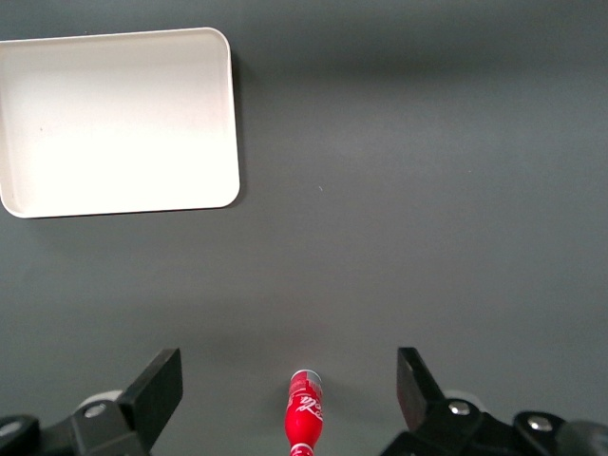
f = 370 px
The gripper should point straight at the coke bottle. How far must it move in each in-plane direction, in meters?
0.001 metres right; 0.234 metres down.
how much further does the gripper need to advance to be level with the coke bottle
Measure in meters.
0.299 metres.
